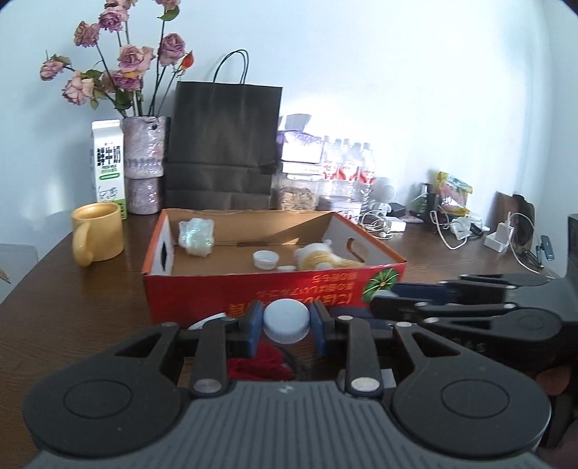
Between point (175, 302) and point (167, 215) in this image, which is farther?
point (167, 215)

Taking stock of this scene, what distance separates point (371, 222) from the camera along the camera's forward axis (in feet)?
2.355

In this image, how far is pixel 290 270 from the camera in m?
0.410

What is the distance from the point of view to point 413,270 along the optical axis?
0.494 m

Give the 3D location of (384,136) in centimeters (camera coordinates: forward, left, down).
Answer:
(76.8, -30.6, -33.0)

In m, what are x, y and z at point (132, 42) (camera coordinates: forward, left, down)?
(0.489, 0.418, -0.538)

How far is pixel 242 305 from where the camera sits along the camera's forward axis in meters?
0.284

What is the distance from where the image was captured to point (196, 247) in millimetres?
413

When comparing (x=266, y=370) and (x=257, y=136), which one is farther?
(x=257, y=136)

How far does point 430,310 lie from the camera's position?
155mm

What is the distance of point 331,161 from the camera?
73.8cm

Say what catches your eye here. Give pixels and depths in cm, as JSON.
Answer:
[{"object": "yellow mug", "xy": [96, 235], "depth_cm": 35.1}, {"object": "plush toy", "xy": [325, 256], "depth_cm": 35.7}, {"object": "crinkled wrapped ball", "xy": [196, 237], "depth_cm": 41.0}, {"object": "closed-top white cap", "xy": [286, 320], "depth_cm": 12.8}, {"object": "red cardboard box", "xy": [275, 289], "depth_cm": 28.8}]

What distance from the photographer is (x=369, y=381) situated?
6.0cm

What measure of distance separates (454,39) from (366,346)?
1177 millimetres

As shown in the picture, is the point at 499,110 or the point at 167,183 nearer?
the point at 167,183

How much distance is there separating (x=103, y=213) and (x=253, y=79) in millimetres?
500

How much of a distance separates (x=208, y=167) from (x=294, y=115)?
25.3cm

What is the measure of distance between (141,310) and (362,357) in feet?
0.995
